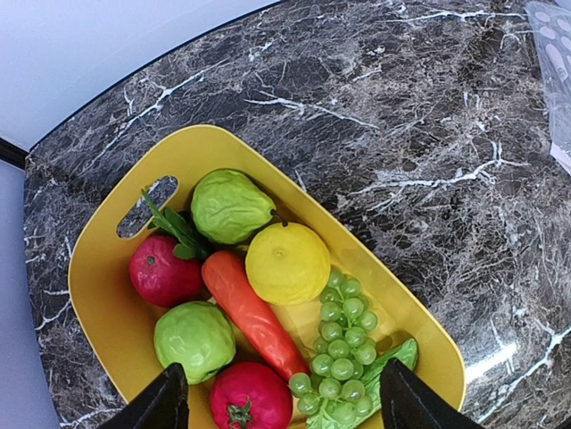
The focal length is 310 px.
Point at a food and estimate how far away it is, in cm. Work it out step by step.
Position in the image: (275, 261)
Endpoints: (244, 262), (331, 266)
Size in the image = √((331 − 244)² + (266 − 262)²) = 87 px
Actual size ≈ 7.3 cm
Distance = focal length × actual size / size in the image = 310 × 7.3 / 87 = 26.0 cm
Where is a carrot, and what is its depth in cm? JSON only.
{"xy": [252, 315], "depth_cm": 26.7}
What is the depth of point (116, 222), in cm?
26.0
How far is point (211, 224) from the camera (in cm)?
27.2
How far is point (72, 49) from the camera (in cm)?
37.1
